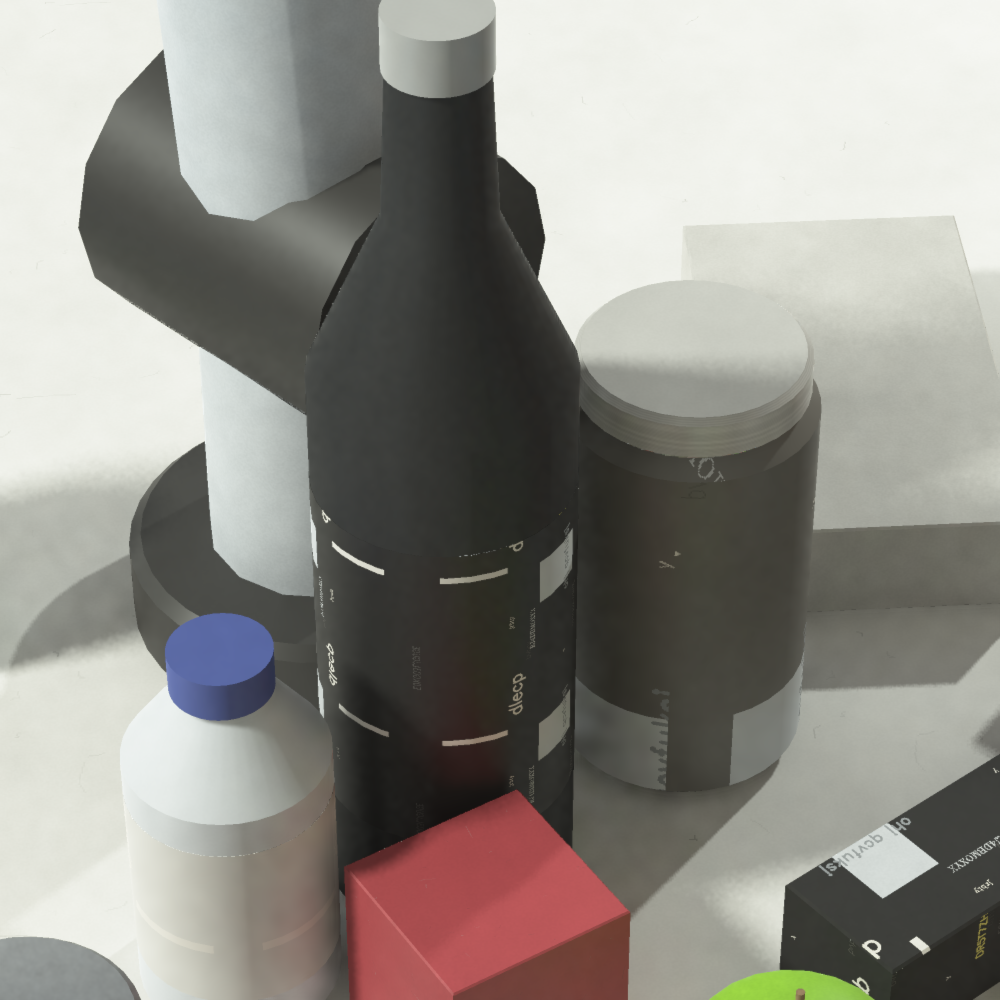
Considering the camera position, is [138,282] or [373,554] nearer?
[373,554]

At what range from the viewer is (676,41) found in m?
1.456

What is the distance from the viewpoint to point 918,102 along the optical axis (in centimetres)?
142.2

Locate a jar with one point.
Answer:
[693,533]

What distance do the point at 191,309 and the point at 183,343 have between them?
0.229 meters

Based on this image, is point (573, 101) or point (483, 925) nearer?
point (483, 925)

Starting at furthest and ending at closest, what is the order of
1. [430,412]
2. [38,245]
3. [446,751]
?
1. [38,245]
2. [446,751]
3. [430,412]

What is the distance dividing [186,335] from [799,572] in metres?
0.199

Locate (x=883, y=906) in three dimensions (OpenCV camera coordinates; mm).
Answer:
(111, 117, 1031)

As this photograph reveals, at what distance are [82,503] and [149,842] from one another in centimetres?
25.0

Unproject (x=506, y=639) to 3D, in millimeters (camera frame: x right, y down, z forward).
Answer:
(2, 39, 1002)

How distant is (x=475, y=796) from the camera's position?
1.037 m

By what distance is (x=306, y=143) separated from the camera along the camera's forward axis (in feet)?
3.362

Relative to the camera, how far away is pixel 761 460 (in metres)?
1.037

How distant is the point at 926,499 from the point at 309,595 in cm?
20.6

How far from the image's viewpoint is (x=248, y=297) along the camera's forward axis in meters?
1.049

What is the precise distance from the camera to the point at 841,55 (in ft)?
4.751

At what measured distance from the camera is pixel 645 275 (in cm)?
133.2
